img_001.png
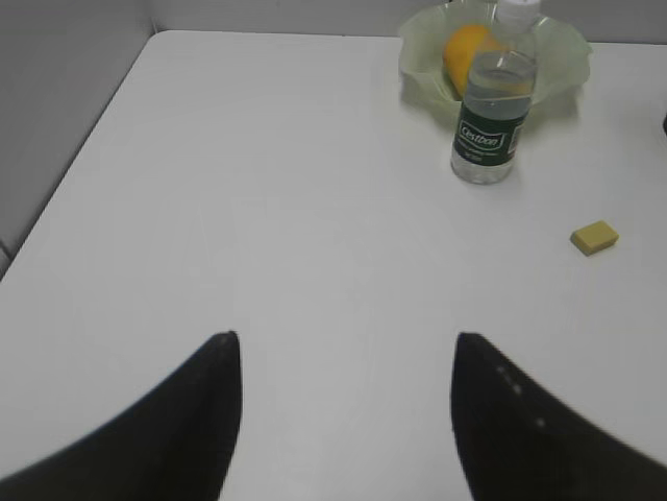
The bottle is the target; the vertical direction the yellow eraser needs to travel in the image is up.
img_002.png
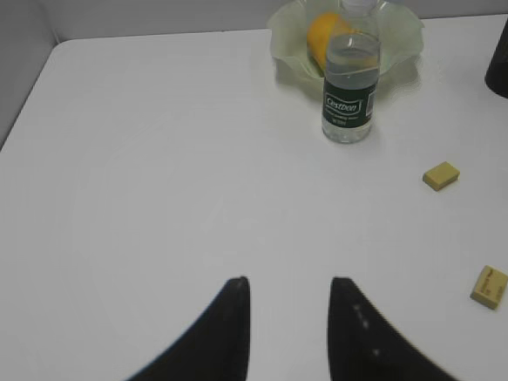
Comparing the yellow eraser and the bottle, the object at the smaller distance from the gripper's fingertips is the yellow eraser.
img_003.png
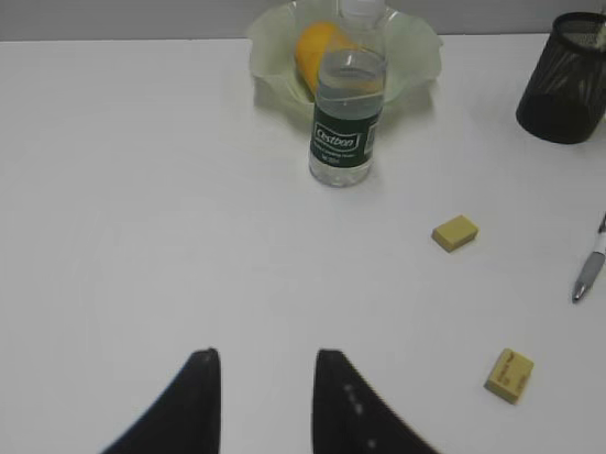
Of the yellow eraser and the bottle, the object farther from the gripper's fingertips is the bottle.
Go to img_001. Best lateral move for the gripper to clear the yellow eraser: left.
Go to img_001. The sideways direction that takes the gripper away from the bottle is left.
